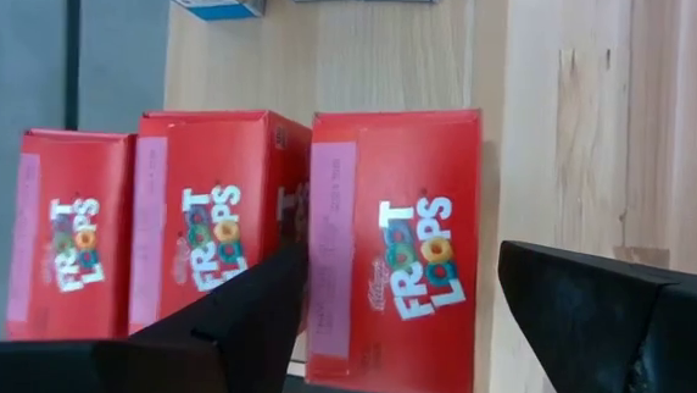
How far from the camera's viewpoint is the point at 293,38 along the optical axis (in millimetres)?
238

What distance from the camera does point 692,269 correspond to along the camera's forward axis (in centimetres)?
29.5

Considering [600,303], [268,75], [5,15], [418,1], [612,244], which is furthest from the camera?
[5,15]

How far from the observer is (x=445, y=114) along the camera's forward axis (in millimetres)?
96

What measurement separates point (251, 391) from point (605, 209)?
33.4 centimetres

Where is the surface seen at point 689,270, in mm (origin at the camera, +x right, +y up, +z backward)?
(267, -58, -296)

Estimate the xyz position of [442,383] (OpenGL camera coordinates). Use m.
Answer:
(0.023, -0.045, -0.094)

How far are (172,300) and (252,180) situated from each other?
0.042 m

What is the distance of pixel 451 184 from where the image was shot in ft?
0.309

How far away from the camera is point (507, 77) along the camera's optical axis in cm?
33.9

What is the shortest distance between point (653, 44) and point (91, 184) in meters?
0.392

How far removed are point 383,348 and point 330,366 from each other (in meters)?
0.015

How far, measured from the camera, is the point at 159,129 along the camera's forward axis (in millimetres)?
118

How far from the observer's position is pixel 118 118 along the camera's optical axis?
1523 mm

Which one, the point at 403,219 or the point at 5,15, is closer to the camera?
the point at 403,219

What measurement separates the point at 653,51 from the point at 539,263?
1.084ft

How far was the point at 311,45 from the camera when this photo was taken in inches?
9.23

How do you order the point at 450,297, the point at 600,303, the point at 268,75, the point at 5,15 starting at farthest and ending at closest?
the point at 5,15 → the point at 268,75 → the point at 450,297 → the point at 600,303

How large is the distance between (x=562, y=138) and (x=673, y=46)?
0.109m

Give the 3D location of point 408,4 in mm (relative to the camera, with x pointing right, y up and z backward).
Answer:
(34, 107, -217)

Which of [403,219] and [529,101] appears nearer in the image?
[403,219]

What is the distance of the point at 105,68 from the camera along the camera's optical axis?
1544 mm

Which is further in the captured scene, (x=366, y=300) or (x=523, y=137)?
(x=523, y=137)
